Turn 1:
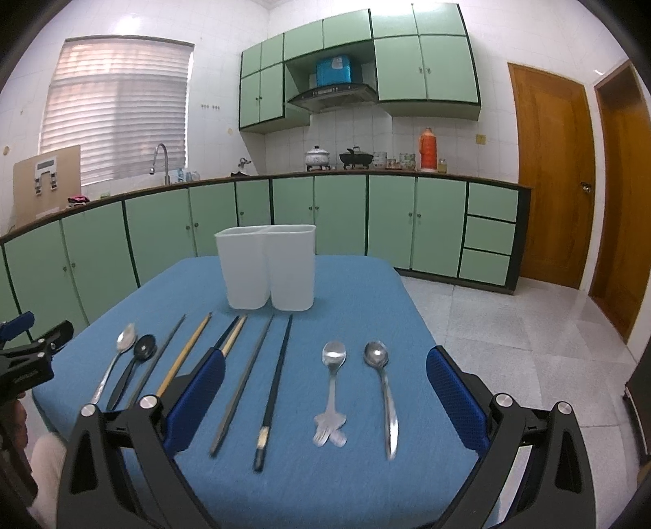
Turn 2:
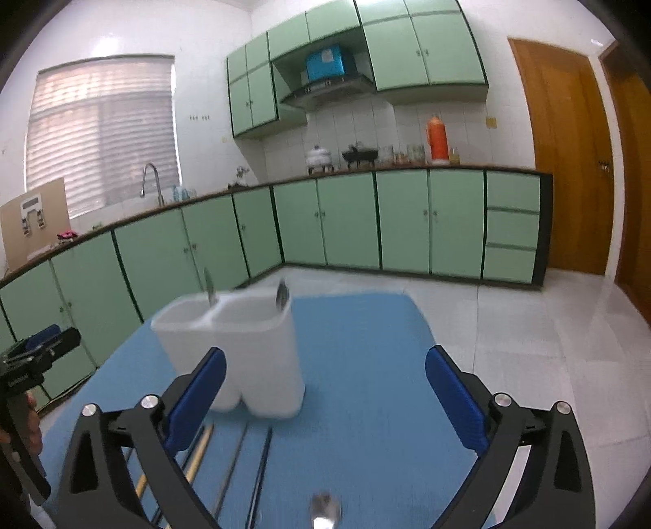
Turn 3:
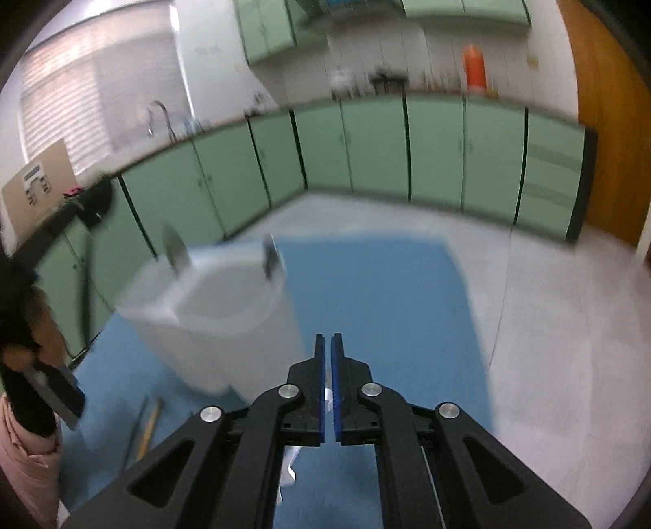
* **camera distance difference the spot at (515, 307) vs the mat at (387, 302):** 0.5 m
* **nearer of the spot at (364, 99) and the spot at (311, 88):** the spot at (364, 99)
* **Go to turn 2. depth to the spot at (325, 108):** 2.1 m
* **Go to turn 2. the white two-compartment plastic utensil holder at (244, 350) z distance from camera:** 0.2 m
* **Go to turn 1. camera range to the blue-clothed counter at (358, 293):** 0.4 m
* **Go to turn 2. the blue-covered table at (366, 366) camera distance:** 0.3 m
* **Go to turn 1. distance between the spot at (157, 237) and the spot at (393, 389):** 1.7 m
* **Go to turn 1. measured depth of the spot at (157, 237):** 1.4 m
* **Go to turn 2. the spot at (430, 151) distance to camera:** 1.5 m
